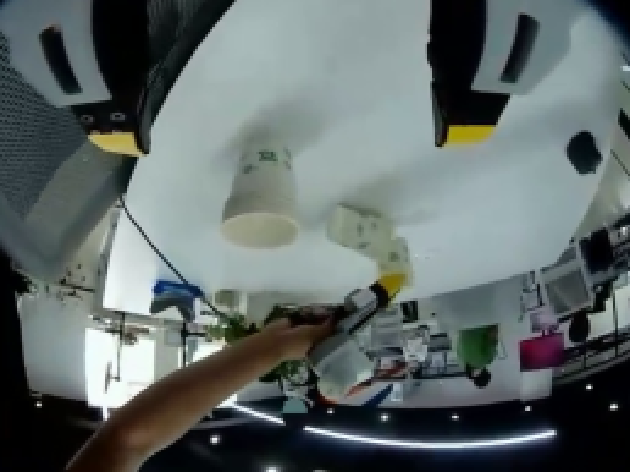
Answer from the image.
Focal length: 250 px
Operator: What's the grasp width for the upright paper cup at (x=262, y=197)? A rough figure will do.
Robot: 59 millimeters
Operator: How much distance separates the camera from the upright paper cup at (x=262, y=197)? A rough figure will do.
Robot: 199 millimeters
